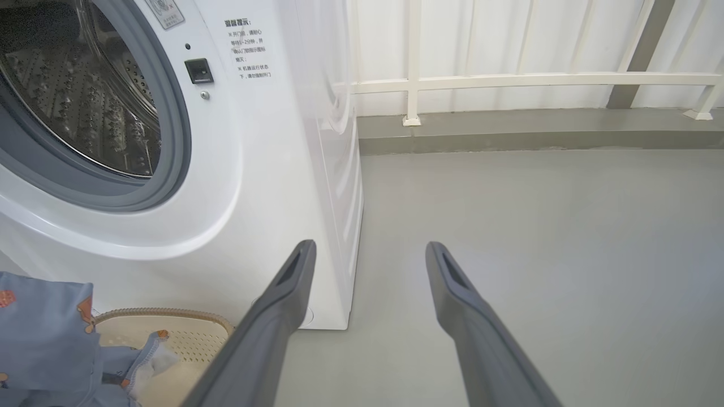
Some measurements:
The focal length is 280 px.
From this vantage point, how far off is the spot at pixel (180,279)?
0.411 m.

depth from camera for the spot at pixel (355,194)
0.585 m.

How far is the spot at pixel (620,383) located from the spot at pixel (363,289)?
0.427 m.

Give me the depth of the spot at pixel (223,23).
0.208 m.

